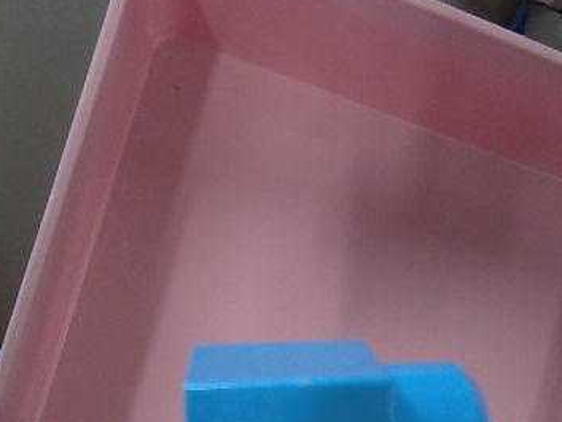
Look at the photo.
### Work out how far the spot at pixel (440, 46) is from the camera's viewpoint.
24.7 cm

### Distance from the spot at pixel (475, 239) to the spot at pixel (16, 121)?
20.2 cm

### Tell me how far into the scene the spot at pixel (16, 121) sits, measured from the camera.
29.9 cm

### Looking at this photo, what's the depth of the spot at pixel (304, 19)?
25.9 cm

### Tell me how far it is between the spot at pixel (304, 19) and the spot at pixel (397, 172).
9.3 cm

